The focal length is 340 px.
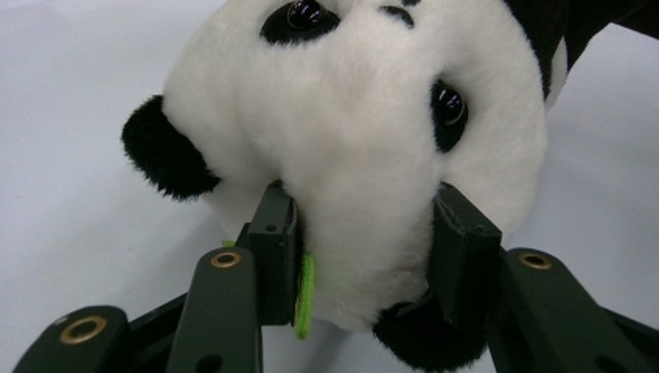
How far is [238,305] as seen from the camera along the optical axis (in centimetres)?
5.5

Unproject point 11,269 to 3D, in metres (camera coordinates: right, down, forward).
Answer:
(-0.127, 0.033, 0.133)

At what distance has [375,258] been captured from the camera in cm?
10.4

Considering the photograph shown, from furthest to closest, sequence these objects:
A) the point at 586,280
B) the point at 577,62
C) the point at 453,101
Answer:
the point at 577,62 > the point at 586,280 > the point at 453,101

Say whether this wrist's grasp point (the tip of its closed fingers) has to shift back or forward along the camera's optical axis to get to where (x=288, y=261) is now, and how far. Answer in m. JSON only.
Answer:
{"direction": "back", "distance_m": 0.040}

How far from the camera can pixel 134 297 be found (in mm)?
135

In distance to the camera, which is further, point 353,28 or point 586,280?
point 586,280

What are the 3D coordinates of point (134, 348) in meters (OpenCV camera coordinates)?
(-0.034, 0.028, 0.058)

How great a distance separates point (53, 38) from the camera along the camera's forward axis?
22.1cm

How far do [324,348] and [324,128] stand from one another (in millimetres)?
91

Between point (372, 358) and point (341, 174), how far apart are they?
8.3cm

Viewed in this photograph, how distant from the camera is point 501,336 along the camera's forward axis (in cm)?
6.8

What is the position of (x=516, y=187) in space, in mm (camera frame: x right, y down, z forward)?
(57, 0, 103)

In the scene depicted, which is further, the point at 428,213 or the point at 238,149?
the point at 238,149

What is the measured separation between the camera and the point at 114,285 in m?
0.137

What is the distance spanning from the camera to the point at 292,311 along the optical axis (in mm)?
80

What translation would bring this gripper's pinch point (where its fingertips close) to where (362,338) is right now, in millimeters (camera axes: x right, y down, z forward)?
(4, 56, 28)

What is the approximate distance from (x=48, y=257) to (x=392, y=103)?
0.493 ft

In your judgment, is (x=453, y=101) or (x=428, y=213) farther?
(x=453, y=101)

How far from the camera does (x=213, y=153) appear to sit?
0.120 m

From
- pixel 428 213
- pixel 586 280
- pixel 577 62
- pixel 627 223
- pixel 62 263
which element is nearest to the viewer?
pixel 428 213

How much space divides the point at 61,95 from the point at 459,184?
220 mm

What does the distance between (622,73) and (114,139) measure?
0.450 metres

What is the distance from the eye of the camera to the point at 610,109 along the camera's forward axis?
291 millimetres

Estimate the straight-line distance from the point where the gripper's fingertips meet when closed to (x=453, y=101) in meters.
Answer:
0.049

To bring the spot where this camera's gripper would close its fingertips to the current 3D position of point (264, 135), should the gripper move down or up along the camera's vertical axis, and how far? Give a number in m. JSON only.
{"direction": "up", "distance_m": 0.024}

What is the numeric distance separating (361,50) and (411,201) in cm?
4.5
